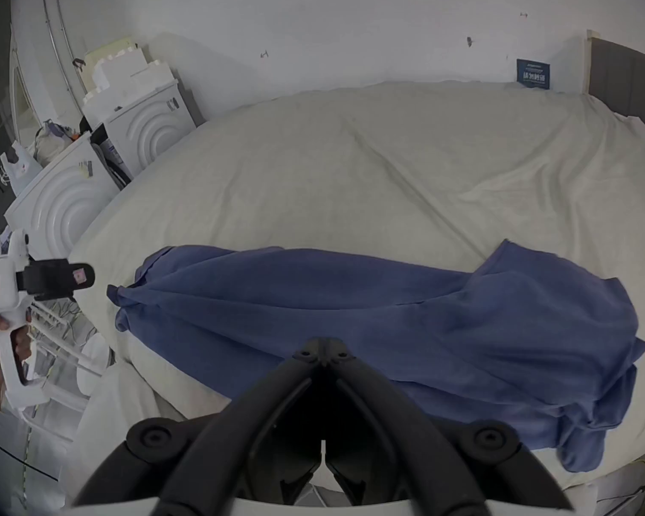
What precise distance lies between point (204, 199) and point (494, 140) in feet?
1.990

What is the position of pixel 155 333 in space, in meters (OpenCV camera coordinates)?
(-0.219, 0.104, 0.263)

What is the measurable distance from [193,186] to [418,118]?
1.893ft

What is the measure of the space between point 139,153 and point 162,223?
0.915m

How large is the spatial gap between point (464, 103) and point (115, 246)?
101.2cm

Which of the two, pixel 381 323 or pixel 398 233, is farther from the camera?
pixel 398 233

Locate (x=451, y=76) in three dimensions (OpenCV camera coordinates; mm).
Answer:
(563, -767, 745)

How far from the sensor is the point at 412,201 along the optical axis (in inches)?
12.12

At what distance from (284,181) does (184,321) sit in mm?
290

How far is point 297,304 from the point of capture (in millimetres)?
218

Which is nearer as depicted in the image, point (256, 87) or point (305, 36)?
point (305, 36)

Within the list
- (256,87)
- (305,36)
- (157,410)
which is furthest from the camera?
(256,87)

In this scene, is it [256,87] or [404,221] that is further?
[256,87]

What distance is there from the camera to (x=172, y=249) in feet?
1.153

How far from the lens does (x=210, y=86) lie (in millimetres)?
1140

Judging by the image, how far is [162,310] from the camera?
270mm

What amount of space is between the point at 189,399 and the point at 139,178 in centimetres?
99.7

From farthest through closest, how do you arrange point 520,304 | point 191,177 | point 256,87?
point 256,87
point 191,177
point 520,304

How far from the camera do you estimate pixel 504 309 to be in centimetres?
16.4

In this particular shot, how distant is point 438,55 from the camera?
698mm

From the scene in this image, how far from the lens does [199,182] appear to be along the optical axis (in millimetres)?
542

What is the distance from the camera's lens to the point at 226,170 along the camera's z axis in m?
0.541

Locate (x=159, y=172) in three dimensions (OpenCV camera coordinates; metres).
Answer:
(-0.617, -0.306, 0.742)
